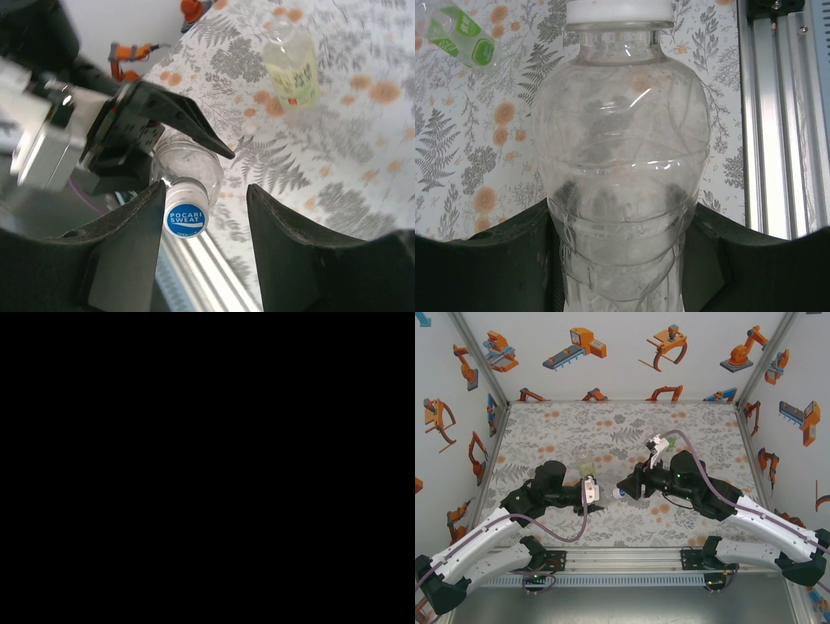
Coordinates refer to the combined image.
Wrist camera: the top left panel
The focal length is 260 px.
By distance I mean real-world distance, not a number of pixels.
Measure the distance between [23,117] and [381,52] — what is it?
0.53 metres

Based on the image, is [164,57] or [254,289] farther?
[164,57]

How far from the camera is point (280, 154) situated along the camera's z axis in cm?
45.5

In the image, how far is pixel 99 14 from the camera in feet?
1.98

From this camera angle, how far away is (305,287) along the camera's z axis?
62mm

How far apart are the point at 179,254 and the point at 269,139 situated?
0.893 ft

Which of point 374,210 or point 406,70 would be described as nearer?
point 374,210

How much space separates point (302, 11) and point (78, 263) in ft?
2.09

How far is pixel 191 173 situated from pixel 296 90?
0.22m

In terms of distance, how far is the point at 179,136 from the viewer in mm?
238

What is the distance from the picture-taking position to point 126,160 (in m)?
0.25

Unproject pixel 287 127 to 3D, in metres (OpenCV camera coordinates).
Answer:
(0.144, -0.050, 0.469)

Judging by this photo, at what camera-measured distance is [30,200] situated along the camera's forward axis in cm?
73.9

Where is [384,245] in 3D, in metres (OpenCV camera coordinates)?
(0.026, 0.013, 0.037)

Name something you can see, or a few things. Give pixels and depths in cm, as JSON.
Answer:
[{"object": "yellowish bottle", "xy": [293, 73], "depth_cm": 31.6}]

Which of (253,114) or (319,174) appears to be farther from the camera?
(253,114)

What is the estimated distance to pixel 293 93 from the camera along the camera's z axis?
1.160ft

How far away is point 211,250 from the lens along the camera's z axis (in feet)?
1.48
